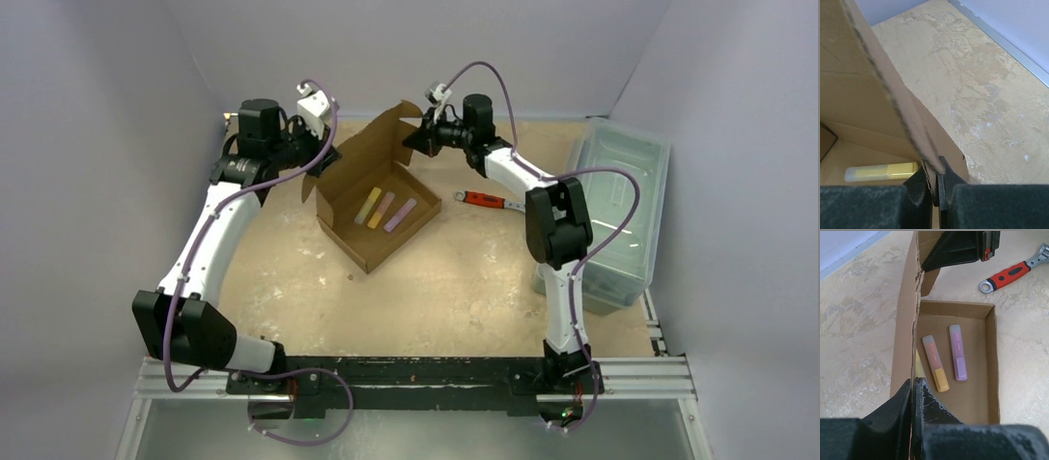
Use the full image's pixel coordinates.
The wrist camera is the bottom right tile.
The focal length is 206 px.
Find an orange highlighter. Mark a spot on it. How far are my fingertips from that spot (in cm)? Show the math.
Where the fingertips would meet: at (916, 380), depth ≈ 14.8 cm
Orange highlighter: at (935, 362), depth ≈ 41.1 cm
Ahead = object depth - fingertip depth = 41.1 - 14.8 = 26.3 cm
Right of the fingertips ≈ 2.3 cm
Down from the fingertips ≈ 0.6 cm
Distance = sqrt(ahead^2 + right^2 + down^2) = sqrt(26.3^2 + 2.3^2 + 0.6^2) = 26.4 cm
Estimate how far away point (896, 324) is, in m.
0.420
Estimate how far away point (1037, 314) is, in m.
0.465
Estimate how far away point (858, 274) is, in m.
0.484
